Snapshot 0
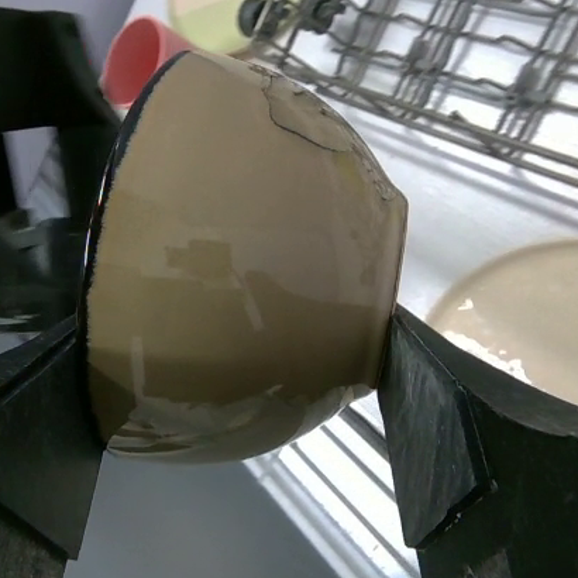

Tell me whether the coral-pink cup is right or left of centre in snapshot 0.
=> left
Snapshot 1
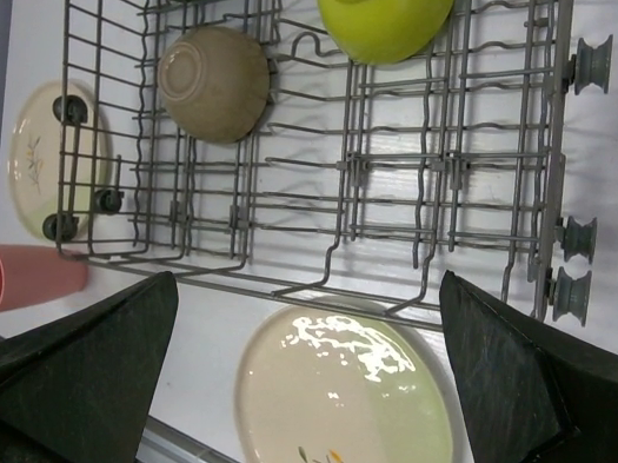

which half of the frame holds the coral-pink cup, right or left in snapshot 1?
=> left
